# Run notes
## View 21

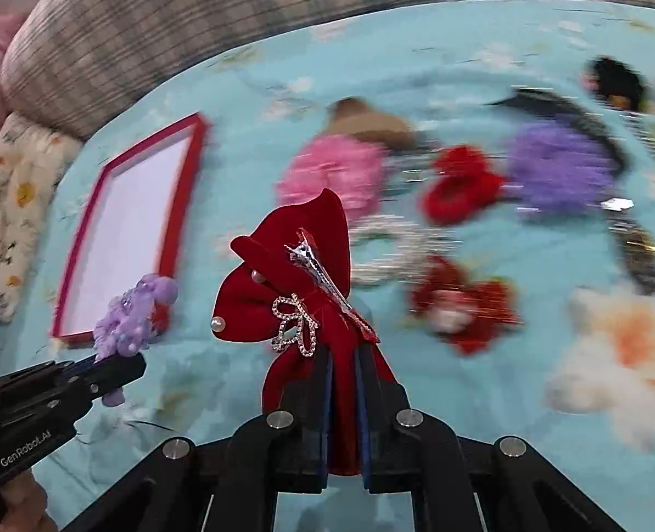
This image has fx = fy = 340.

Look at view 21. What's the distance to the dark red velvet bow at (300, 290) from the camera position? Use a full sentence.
The dark red velvet bow at (300, 290) is at a depth of 0.137 m.
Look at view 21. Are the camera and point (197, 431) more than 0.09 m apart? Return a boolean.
True
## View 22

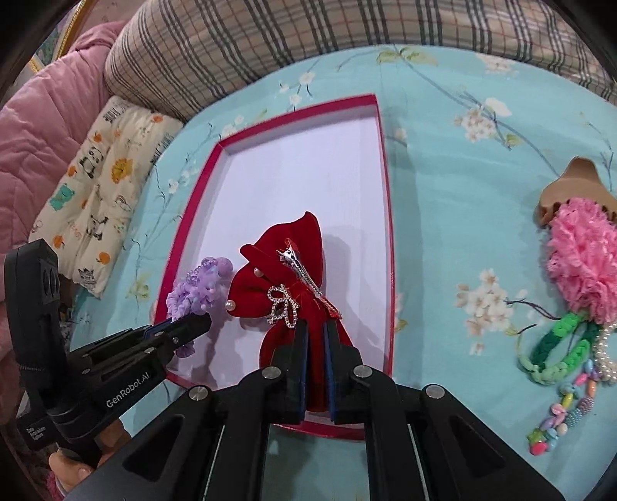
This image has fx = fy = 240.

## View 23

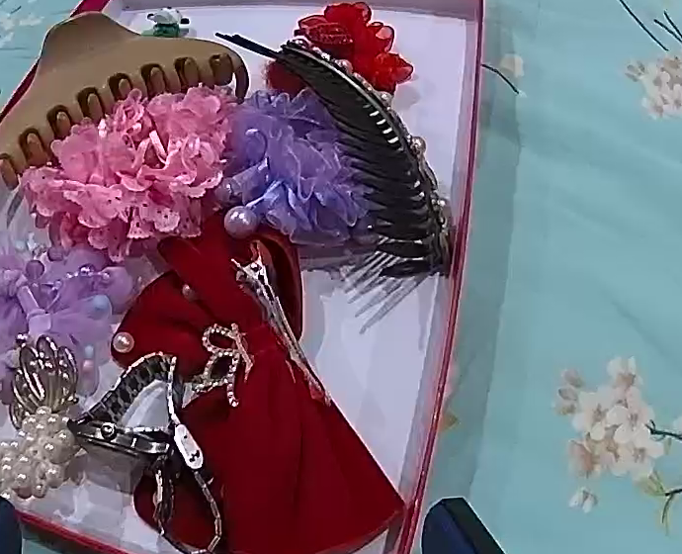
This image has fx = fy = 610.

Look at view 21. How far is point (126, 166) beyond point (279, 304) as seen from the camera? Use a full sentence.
Point (126, 166) is farther from the camera than point (279, 304) by 0.301 m.
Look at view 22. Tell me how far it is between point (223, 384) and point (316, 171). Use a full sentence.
The real-world distance between point (223, 384) and point (316, 171) is approximately 0.206 m.
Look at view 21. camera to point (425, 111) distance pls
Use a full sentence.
Point (425, 111) appears at a camera distance of 0.276 m.
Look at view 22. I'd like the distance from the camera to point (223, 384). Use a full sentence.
From the lens, point (223, 384) is about 0.164 m away.
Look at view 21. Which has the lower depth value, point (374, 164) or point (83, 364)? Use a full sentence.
Between point (374, 164) and point (83, 364), the one more in the foreground is point (83, 364).
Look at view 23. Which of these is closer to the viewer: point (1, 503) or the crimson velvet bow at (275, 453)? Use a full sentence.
In the comparison between point (1, 503) and the crimson velvet bow at (275, 453), the closer to the camera is point (1, 503).
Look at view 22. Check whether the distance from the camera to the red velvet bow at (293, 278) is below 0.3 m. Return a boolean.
True
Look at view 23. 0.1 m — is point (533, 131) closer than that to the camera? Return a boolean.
False
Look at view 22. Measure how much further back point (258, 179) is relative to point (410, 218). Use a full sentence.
The front-to-back separation from point (410, 218) back to point (258, 179) is 0.077 m.
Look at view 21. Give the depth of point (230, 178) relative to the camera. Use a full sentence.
From where the picture was taken, point (230, 178) is about 0.347 m away.
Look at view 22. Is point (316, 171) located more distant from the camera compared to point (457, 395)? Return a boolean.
True
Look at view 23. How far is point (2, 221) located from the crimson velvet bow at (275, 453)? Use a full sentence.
The real-world distance between point (2, 221) and the crimson velvet bow at (275, 453) is approximately 0.176 m.
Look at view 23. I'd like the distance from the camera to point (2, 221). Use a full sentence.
The depth of point (2, 221) is 0.248 m.
